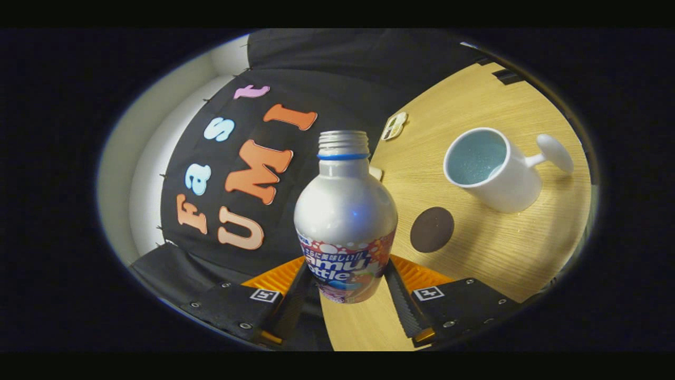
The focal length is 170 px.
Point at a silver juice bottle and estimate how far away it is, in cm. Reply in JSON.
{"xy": [345, 218], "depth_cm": 8.5}
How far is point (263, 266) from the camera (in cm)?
74.7
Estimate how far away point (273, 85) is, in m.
0.579
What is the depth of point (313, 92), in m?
0.600
